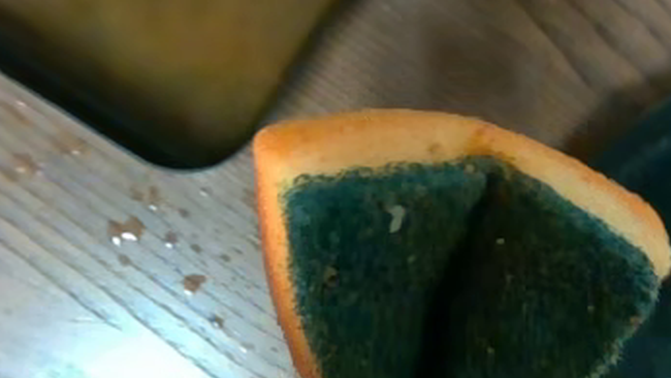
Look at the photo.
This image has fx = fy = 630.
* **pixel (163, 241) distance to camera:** 0.24 m
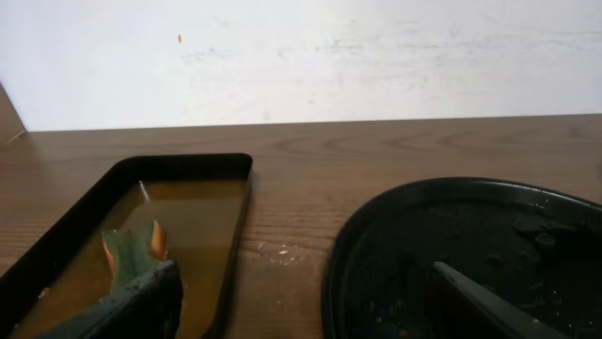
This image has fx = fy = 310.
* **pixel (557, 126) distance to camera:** 0.57 m
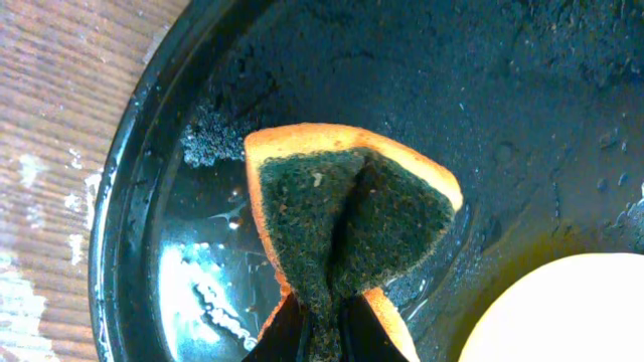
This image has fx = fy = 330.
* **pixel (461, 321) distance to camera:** 0.19 m
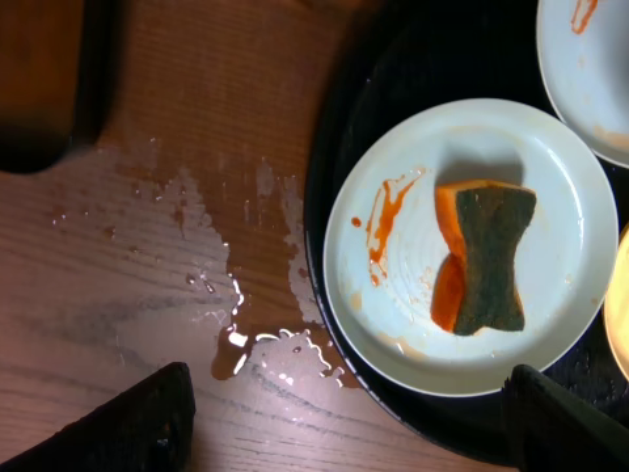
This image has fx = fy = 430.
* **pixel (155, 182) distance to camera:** 0.26 m
